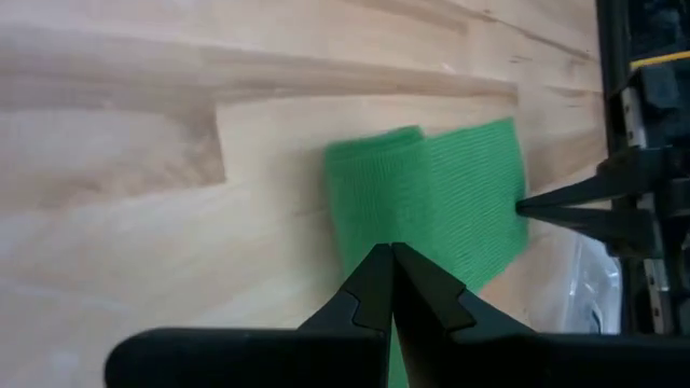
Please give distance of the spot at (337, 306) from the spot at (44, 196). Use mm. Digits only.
77
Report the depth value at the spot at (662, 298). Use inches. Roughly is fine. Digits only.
9
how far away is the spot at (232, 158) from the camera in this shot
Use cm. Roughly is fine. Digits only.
12
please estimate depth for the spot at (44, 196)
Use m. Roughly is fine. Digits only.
0.08
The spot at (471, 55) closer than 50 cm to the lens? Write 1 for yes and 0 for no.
1
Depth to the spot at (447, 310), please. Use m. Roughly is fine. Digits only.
0.06
